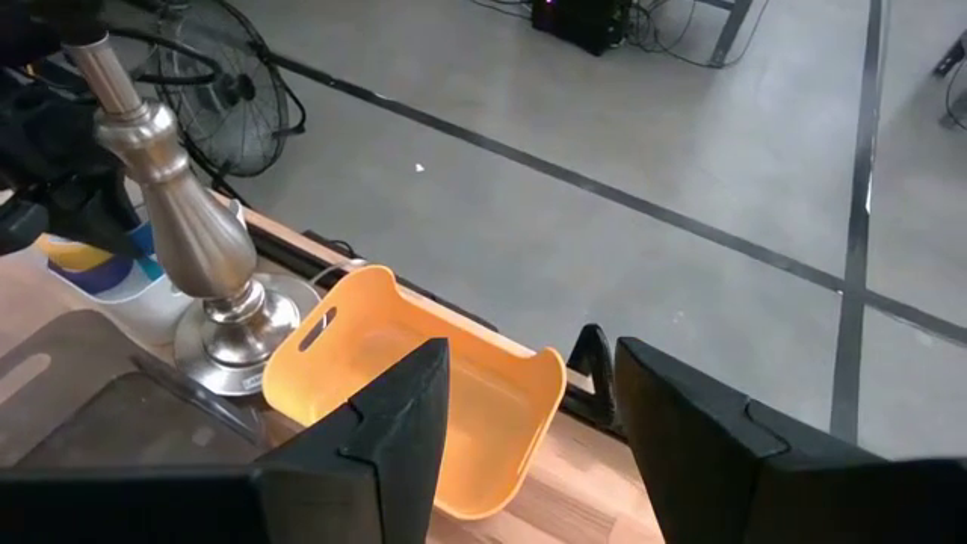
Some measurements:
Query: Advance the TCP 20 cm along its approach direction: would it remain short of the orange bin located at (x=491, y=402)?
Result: Yes.
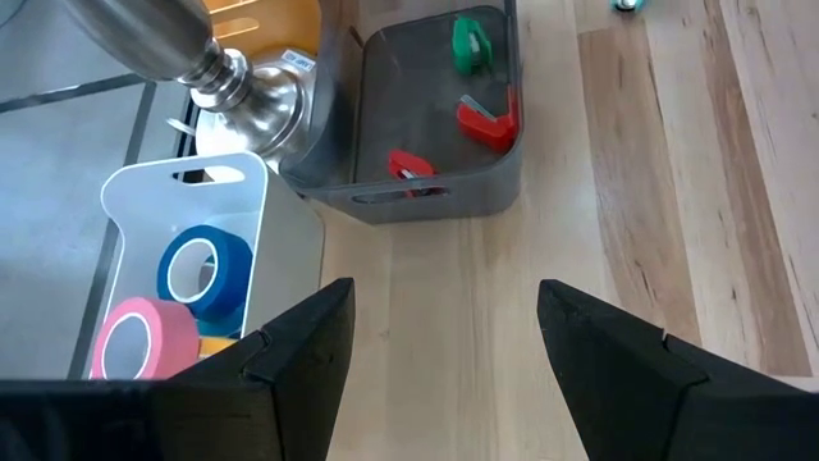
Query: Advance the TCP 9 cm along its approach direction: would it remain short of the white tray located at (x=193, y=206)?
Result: Yes.
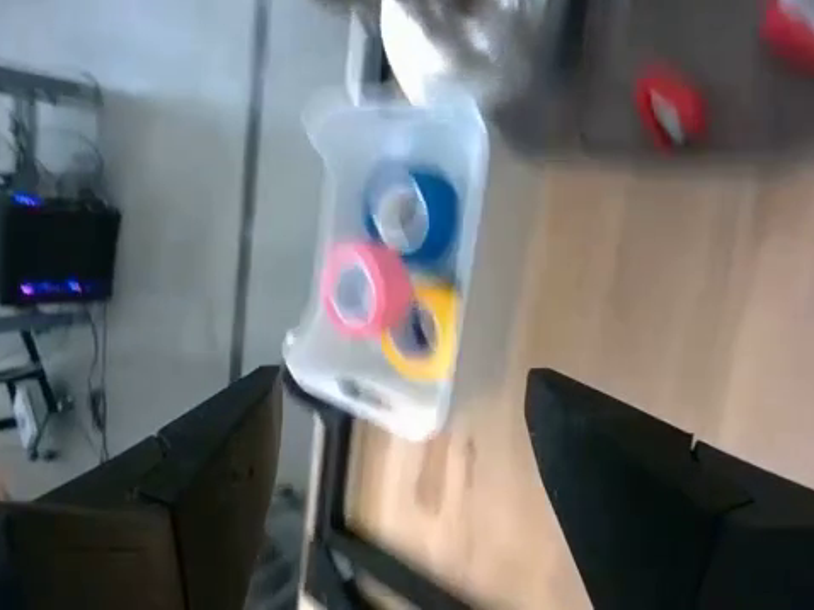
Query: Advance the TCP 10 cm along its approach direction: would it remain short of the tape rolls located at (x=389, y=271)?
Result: Yes.
